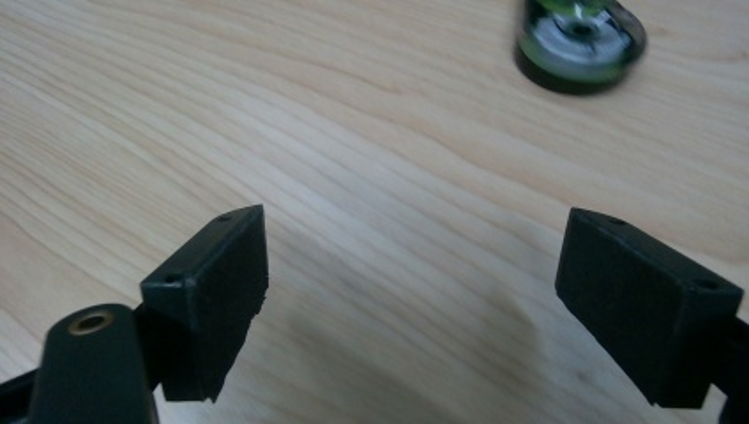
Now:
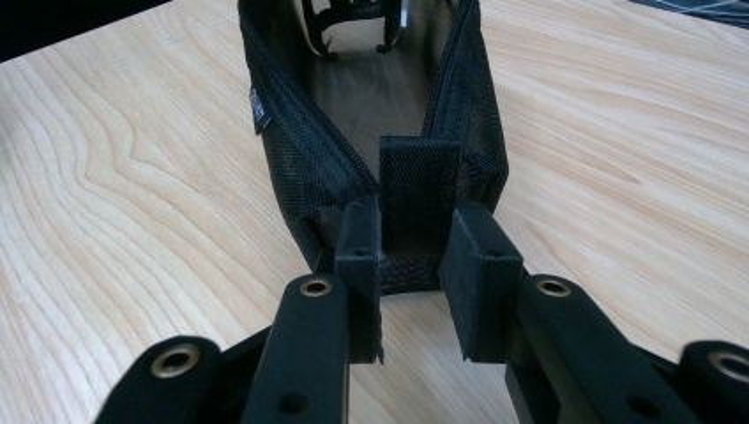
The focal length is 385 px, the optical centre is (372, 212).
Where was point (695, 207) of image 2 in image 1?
out of view
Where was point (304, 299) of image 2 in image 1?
on the gripper
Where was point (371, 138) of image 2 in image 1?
out of view
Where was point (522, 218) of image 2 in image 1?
out of view
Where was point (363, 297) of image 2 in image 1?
on the gripper
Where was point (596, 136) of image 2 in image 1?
out of view
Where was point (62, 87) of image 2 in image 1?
out of view
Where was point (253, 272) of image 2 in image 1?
out of view
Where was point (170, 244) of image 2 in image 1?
out of view
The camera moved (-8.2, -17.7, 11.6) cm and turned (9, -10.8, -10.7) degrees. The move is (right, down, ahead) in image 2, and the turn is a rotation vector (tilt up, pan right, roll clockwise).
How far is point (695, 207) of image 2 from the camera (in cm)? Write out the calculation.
Match in image 1: out of view, so can't triangulate
Estimated depth ≈ 17.1 cm
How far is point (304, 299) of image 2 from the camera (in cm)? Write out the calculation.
Match in image 1: it moves with the camera, so can't triangulate
Estimated depth ≈ 6.9 cm
